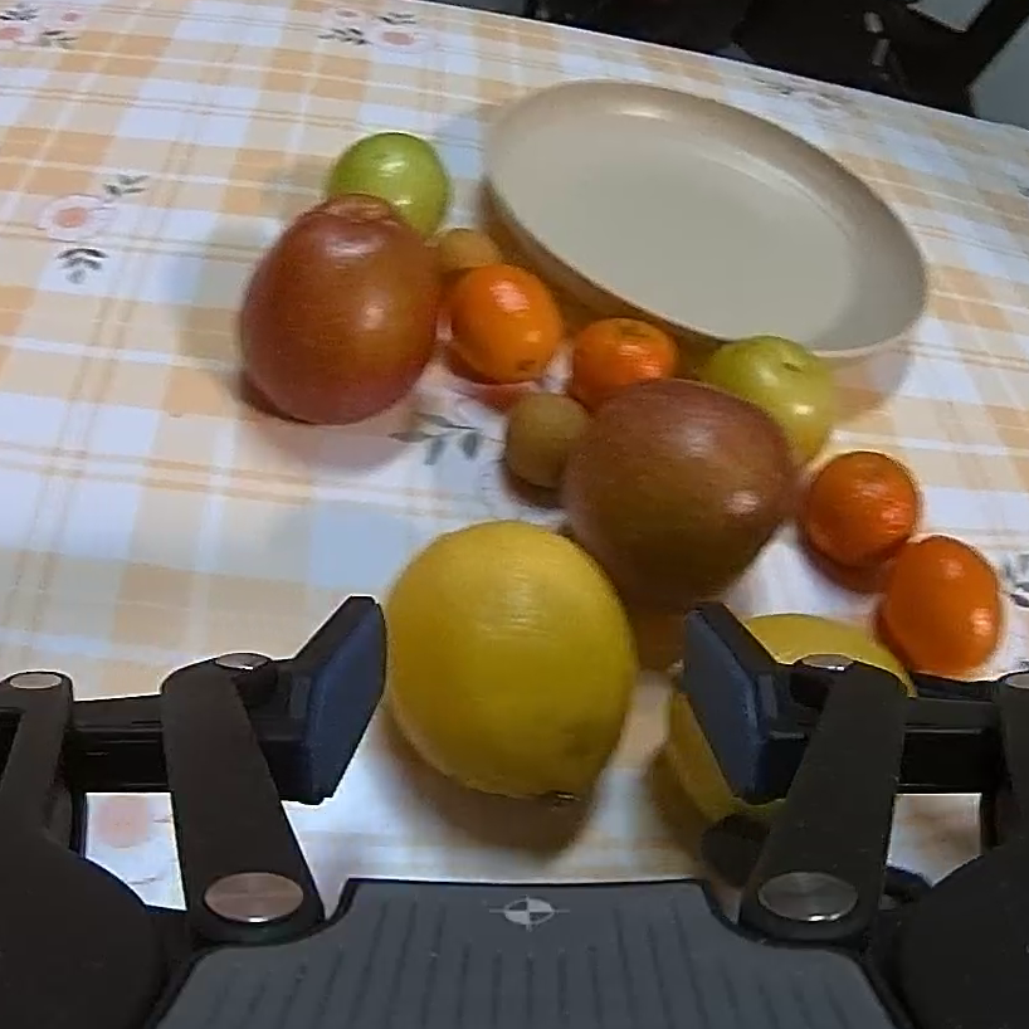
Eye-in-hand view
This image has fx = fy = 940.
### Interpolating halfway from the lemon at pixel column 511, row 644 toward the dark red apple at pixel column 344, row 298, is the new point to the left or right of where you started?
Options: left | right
left

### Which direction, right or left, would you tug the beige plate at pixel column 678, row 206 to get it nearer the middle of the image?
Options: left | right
left

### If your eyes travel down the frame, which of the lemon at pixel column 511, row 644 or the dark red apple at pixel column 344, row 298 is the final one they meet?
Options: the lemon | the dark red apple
the lemon

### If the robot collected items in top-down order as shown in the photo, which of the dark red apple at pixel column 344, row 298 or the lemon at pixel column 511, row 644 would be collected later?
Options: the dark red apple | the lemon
the lemon

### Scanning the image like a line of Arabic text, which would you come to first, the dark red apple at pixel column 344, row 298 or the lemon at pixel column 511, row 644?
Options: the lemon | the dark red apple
the lemon

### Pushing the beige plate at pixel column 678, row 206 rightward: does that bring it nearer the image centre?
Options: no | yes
no

